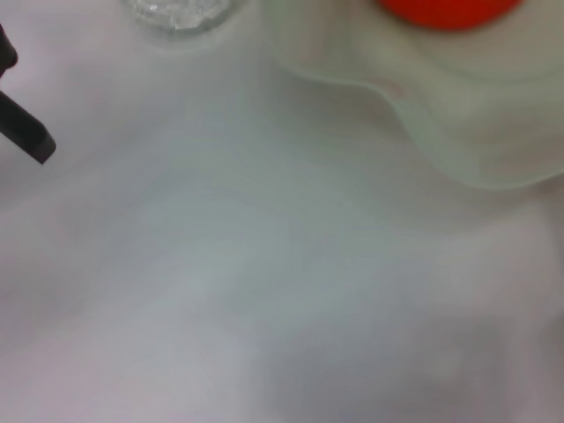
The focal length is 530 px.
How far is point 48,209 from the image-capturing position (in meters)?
0.221

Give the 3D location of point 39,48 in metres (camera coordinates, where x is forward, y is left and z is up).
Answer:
(0.242, 0.112, 0.074)

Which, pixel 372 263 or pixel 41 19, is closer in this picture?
pixel 372 263

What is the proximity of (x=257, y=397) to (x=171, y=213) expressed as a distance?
0.080 m

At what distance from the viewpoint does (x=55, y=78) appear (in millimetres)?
238

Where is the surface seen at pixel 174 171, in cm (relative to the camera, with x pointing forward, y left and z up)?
(22.3, 4.7, 1.7)

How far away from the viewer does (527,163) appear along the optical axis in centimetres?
21.8

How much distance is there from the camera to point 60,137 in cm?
22.9

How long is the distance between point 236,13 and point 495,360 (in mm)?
181

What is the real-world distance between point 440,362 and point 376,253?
0.151 ft

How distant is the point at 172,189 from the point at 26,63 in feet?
0.300

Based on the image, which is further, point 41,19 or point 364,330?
point 41,19

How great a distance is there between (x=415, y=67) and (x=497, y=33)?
0.127 feet

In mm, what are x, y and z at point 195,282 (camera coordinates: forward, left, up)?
(209, 36, -27)

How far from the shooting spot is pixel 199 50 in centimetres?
23.9

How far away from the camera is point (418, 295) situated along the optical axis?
0.205 m

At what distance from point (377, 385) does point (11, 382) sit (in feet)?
0.449

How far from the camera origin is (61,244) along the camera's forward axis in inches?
8.52

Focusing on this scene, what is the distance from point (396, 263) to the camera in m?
0.208

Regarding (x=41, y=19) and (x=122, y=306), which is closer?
(x=122, y=306)

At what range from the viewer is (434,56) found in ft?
0.755
